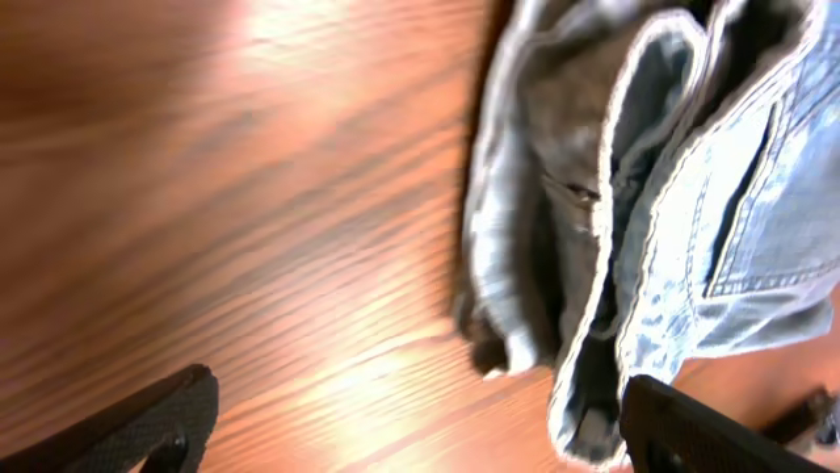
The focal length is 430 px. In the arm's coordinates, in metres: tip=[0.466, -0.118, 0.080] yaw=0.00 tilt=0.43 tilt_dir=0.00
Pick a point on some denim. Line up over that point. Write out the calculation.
Denim: at (651, 216)
Going straight down, the gripper lands at: (326, 232)
Offset right in the picture ≈ 0.126 m
Offset up in the picture ≈ 0.003 m
Picture right, in the arm's axes = (cos(yaw), sin(yaw)) = (cos(0.00), sin(0.00)) = (1.000, 0.000)
Picture up, in the arm's axes = (-sin(yaw), cos(yaw)) = (0.000, 1.000)
Move = offset right · picture right + offset up · picture up = 0.126 · (1.000, 0.000) + 0.003 · (0.000, 1.000) = (0.126, 0.003) m
Target = tip + move = (0.466, -0.118) + (0.126, 0.003) = (0.592, -0.115) m
Length of the move = √(0.126² + 0.003²) = 0.126 m
Already lined up (within 0.02 m)? 0.126 ≥ 0.02, so no
